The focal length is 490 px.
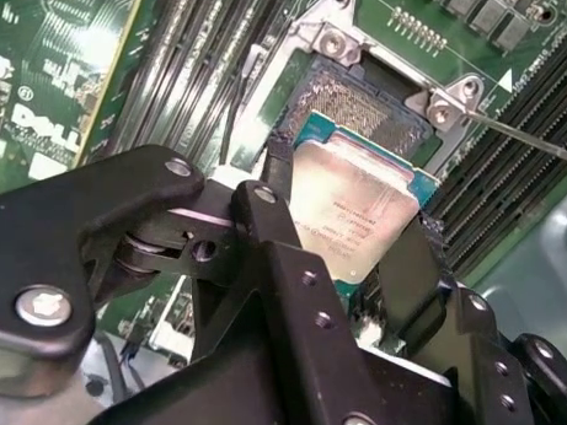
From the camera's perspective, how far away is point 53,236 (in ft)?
0.241

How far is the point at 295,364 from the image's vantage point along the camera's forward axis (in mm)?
68

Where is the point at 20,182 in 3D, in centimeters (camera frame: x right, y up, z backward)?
(-10.8, 1.2, -20.6)

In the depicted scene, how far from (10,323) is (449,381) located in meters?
0.075

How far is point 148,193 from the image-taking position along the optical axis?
0.094 metres

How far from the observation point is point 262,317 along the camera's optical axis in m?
0.084

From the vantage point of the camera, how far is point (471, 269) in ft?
0.693

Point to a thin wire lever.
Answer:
(545, 148)

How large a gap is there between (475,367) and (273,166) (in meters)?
0.069

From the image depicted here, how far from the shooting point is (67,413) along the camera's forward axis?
0.062 m

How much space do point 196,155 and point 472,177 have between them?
0.355 ft

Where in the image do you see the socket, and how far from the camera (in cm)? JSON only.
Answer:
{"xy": [347, 98], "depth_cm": 17.7}

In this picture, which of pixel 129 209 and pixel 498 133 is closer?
pixel 129 209

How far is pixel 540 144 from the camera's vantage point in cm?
13.3

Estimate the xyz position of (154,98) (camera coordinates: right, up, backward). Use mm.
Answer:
(-46, 41, -181)

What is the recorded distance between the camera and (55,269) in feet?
0.224

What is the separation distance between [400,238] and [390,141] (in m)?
0.048

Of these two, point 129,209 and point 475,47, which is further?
point 475,47

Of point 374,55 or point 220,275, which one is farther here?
point 374,55

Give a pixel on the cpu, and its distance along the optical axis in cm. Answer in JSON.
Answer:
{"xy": [349, 226], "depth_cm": 15.1}
